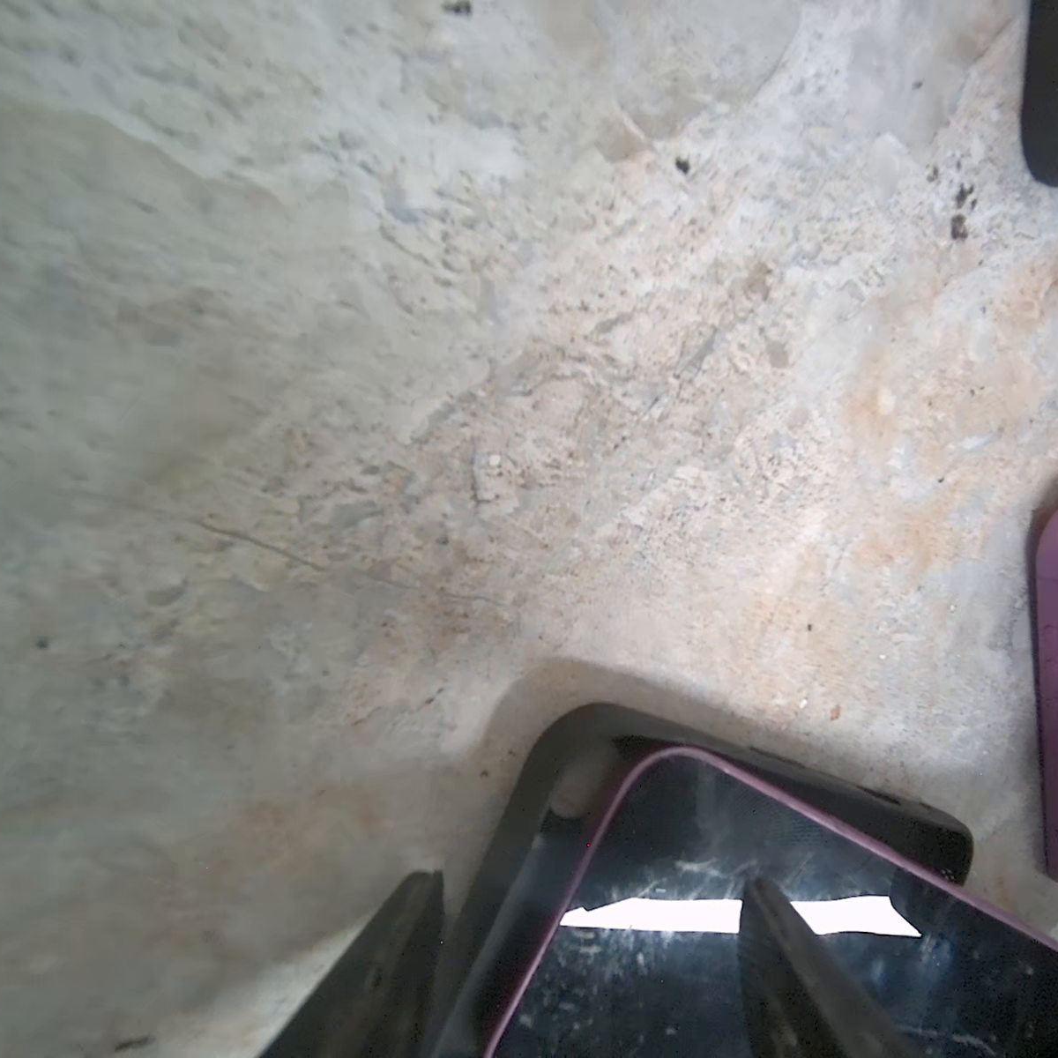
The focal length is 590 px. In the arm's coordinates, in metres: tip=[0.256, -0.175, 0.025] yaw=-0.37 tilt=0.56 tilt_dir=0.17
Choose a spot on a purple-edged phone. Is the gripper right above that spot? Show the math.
Purple-edged phone: at (631, 975)
Going straight down, the gripper lands at: (576, 891)
Gap right in the picture: about 0.009 m
Gap up in the picture: about -0.019 m
Picture right, in the arm's axes = (cos(yaw), sin(yaw)) = (cos(-0.37), sin(-0.37)) = (0.932, -0.362)
Picture up, in the arm's axes = (-sin(yaw), cos(yaw)) = (0.362, 0.932)
Move = gap right * picture right + gap up * picture up = 0.009 * (0.932, -0.362) + (-0.019) * (0.362, 0.932) = (0.002, -0.021) m
Goal = tip + move = (0.256, -0.175) + (0.002, -0.021) = (0.258, -0.196) m
Length of the move = sqrt(0.002^2 + (-0.021)^2) = 0.021 m
Lined up (within 0.02 m)? 0.021 >= 0.02, so no
